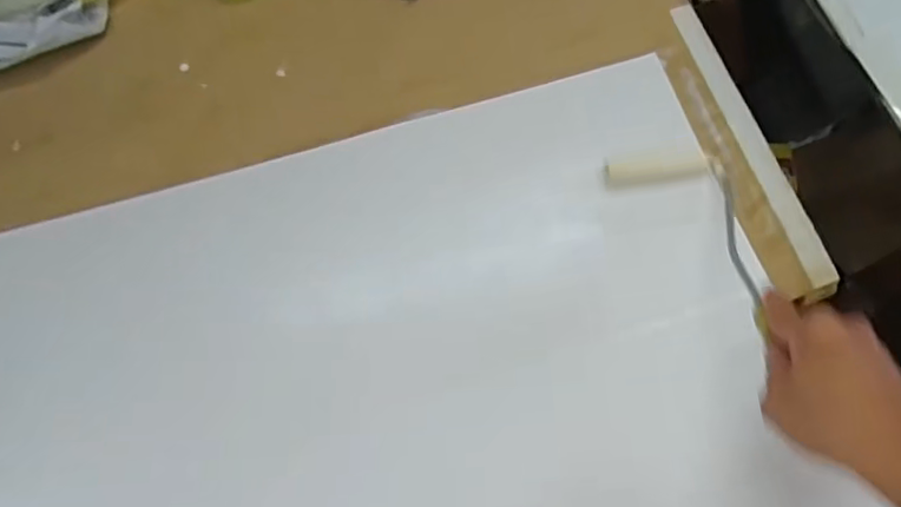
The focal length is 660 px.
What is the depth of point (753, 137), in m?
0.62
